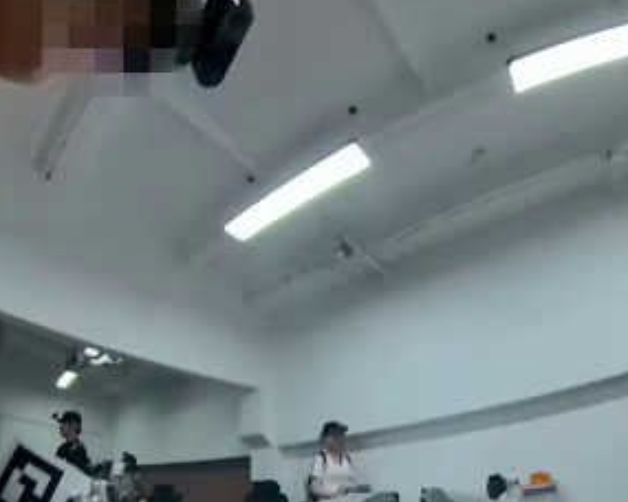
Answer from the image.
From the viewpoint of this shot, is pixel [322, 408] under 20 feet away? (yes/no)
Yes.

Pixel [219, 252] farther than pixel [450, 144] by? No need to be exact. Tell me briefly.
Estimated 3 feet.

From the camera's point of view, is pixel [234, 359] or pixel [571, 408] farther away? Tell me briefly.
Pixel [234, 359], by depth.

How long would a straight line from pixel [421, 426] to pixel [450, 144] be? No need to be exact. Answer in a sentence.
The distance is about 8 feet.

